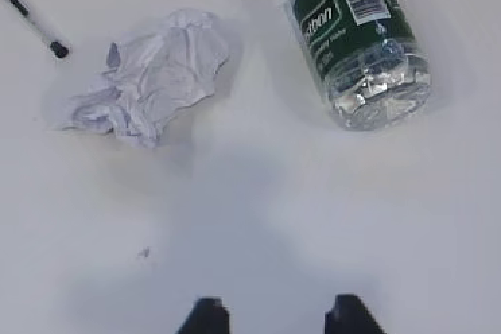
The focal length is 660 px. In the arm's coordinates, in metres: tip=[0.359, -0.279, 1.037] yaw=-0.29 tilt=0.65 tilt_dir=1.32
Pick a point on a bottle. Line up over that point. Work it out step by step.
Bottle: pixel (352, 8)
Where the gripper would land: (280, 322)
Error right in the image ≈ 0.044 m
Error up in the image ≈ 0.174 m
Image right, in the arm's axes = (cos(yaw), sin(yaw)) = (cos(-0.29), sin(-0.29)) = (0.958, -0.286)
Image up, in the arm's axes = (-sin(yaw), cos(yaw)) = (0.286, 0.958)
Move = error right × image right + error up × image up = 0.044 × (0.958, -0.286) + 0.174 × (0.286, 0.958) = (0.092, 0.154) m
Target = tip + move = (0.359, -0.279) + (0.092, 0.154) = (0.451, -0.125) m
Distance to move = √(0.092² + 0.154²) = 0.179 m
Lined up already (within 0.02 m)? 0.179 ≥ 0.02, so no
